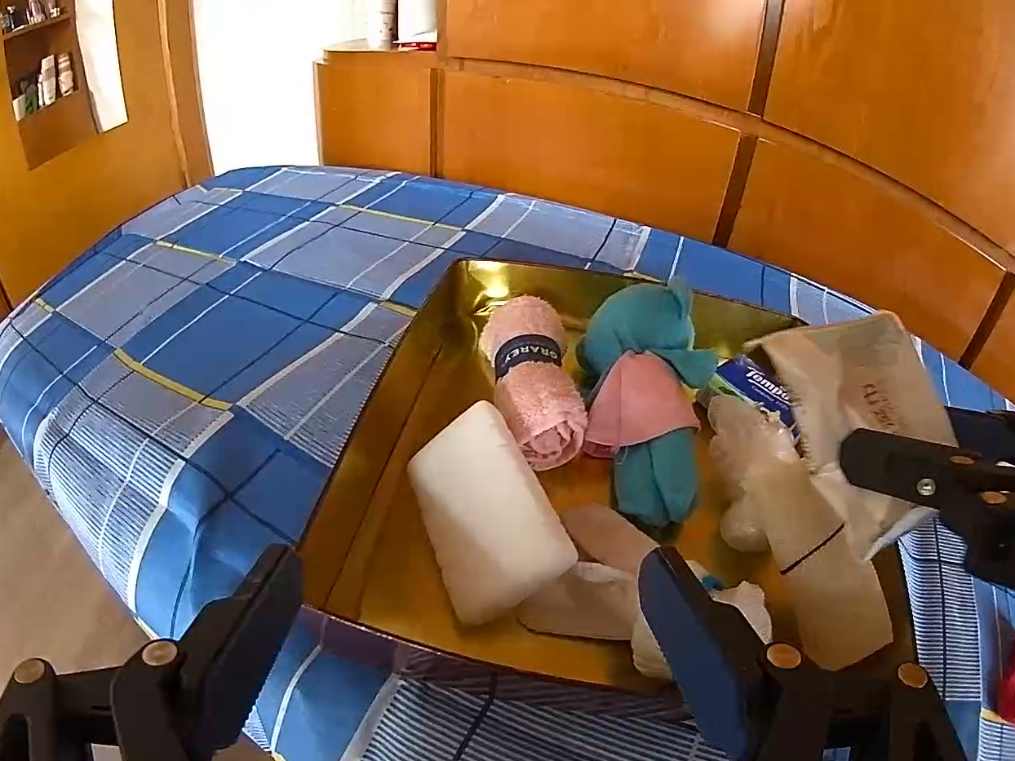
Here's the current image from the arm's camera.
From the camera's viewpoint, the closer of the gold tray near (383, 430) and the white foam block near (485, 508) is the white foam block.
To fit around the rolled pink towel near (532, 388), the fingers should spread 42 mm.
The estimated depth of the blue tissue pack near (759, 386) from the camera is 285 mm.
